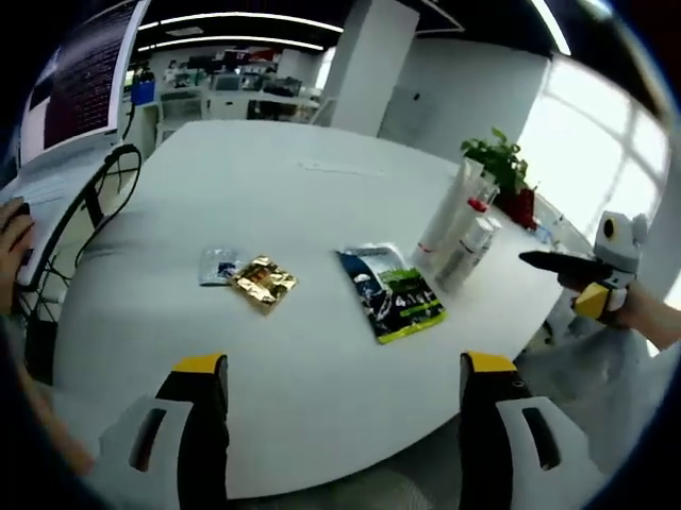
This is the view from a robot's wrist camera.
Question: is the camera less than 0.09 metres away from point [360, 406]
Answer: no

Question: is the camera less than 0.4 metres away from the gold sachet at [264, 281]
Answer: yes

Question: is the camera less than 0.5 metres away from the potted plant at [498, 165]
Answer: no

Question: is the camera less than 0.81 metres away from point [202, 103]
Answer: no

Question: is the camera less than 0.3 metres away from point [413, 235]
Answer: no

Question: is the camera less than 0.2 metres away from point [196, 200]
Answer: no

